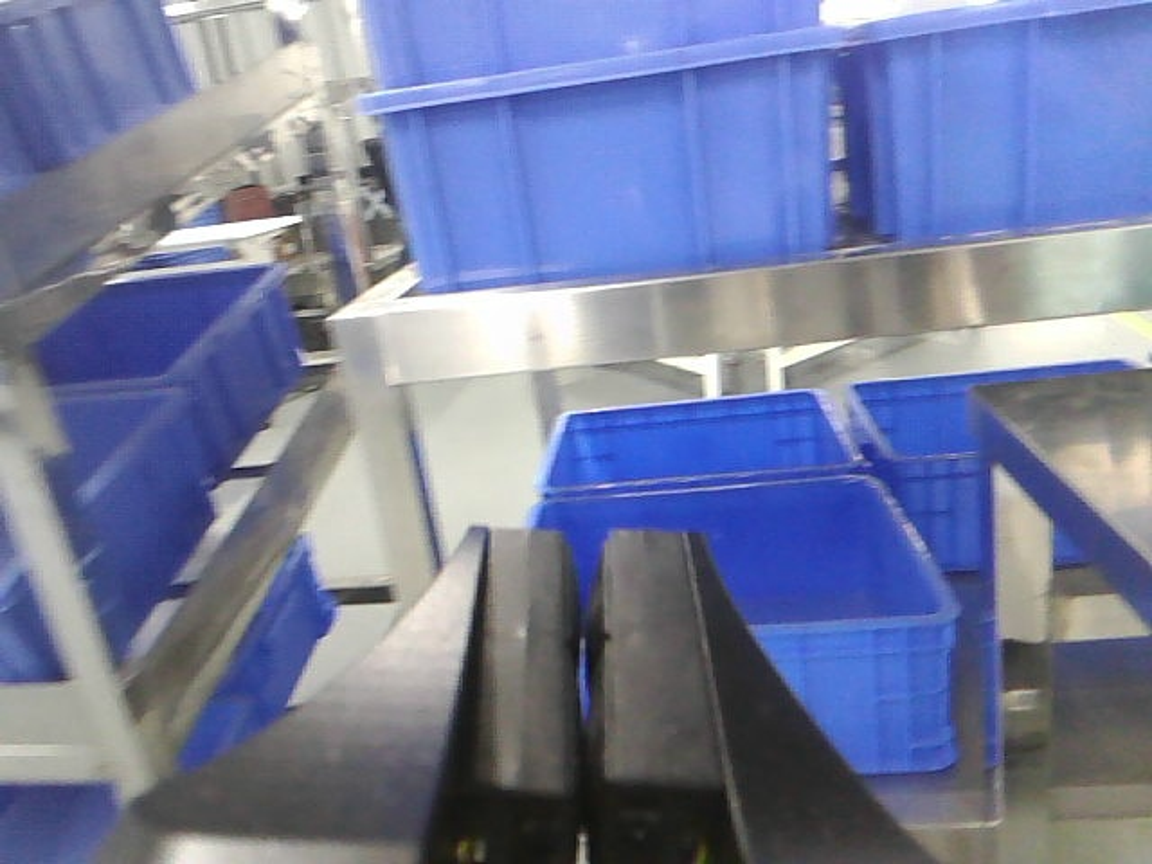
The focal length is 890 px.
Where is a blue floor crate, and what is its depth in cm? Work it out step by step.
Position in the image: (677, 161)
Endpoints: (400, 203), (827, 140)
Apparent size = sqrt((827 - 400)**2 + (203 - 140)**2) = 432 px
Real size ~ 32.1 cm
Depth = focal length * real size / apparent size = 890 * 32.1 / 432 = 66.1 cm
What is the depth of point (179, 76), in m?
1.178
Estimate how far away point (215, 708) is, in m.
1.098
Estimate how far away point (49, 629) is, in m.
0.791
